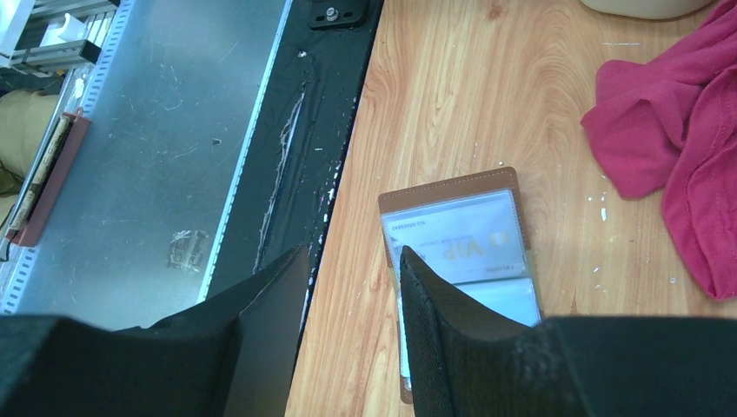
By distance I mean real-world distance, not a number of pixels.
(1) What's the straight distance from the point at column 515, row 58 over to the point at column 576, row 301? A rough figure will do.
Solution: around 20 cm
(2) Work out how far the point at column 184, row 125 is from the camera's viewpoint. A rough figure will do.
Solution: around 46 cm
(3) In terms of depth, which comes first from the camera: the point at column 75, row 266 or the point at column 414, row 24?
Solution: the point at column 414, row 24
